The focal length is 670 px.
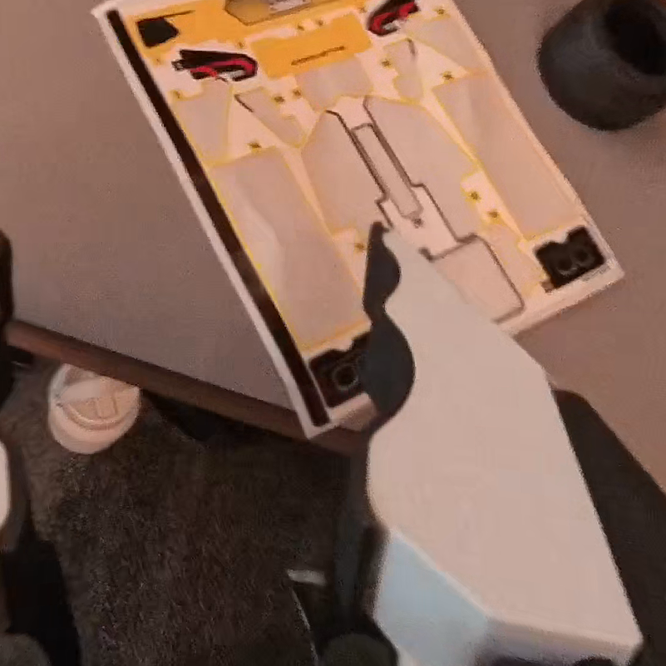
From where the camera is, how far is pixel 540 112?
235 millimetres

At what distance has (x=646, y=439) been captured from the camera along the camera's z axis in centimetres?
21.8

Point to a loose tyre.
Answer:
[618,55]

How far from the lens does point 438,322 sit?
109mm

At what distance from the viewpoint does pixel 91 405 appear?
757 millimetres

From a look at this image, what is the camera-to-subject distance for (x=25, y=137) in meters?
0.162

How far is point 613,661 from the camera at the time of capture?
0.069m

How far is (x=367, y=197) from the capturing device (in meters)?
0.200

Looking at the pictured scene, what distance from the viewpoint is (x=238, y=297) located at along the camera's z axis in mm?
176

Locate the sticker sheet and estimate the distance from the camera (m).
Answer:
(350, 133), 0.204 m
